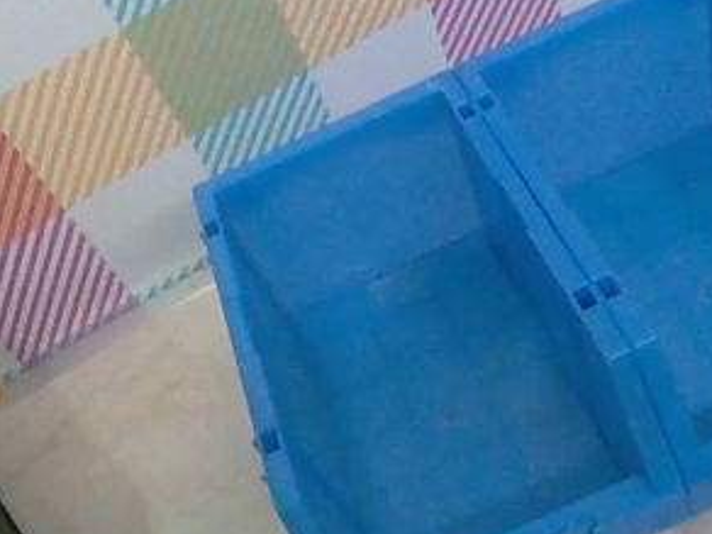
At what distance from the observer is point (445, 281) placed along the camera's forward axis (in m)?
0.56

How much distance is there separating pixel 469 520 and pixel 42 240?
315 mm

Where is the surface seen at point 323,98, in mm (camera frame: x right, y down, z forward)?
(-21, -109, 619)

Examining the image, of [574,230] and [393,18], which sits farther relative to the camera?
[393,18]

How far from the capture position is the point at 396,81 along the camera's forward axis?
0.64 meters

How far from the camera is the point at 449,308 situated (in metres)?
0.55

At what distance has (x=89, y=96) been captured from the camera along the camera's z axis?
552mm

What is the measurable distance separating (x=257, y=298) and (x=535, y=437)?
0.16 metres

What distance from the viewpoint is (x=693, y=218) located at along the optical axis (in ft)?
1.74

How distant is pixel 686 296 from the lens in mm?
501

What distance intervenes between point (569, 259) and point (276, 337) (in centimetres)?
16.6

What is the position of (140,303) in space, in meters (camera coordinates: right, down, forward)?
(-0.146, 0.025, 0.654)

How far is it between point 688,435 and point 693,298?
5.38 inches

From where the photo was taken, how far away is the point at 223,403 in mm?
560

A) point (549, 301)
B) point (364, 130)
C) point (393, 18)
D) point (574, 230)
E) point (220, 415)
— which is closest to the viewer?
point (574, 230)

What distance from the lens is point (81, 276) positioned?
62.4 centimetres

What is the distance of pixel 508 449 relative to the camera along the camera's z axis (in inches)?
18.90

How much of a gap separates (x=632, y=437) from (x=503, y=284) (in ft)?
0.57

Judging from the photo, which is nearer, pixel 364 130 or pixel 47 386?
pixel 364 130

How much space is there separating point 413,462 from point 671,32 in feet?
0.88

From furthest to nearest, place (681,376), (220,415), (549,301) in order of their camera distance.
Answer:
(220,415) → (681,376) → (549,301)

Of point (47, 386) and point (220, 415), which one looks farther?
point (47, 386)

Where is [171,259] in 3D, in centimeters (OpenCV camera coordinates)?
(-12.3, -0.5, 64.6)
